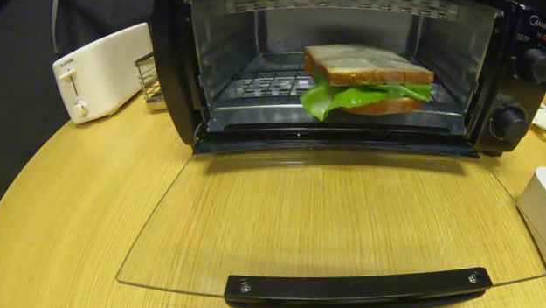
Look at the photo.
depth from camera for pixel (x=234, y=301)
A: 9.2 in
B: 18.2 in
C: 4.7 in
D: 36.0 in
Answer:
C
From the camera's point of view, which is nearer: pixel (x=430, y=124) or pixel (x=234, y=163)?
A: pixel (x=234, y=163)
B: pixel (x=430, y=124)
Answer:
B
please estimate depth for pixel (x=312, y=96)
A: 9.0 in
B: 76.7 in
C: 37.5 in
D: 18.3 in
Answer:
A
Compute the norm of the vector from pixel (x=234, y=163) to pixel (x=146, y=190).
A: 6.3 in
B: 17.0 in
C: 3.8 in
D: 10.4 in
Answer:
C
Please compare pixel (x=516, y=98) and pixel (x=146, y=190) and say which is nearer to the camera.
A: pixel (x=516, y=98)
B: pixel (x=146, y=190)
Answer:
A
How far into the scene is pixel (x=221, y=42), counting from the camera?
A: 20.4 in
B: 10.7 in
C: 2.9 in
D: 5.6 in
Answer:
B
